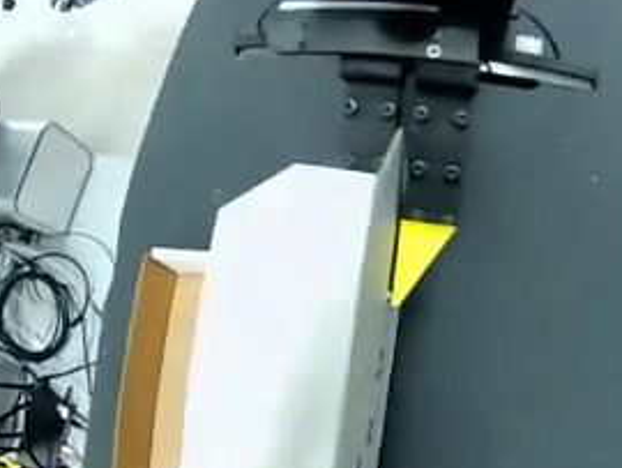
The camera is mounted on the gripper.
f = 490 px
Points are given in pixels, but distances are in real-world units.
From point x=245, y=453 to point x=275, y=63 it is twenty-nine centimetres.
The photo places point x=406, y=342 at a depth of twenty-eight centimetres.
Between point x=245, y=453 and point x=517, y=187, the one that lies farther from the camera is point x=517, y=187.
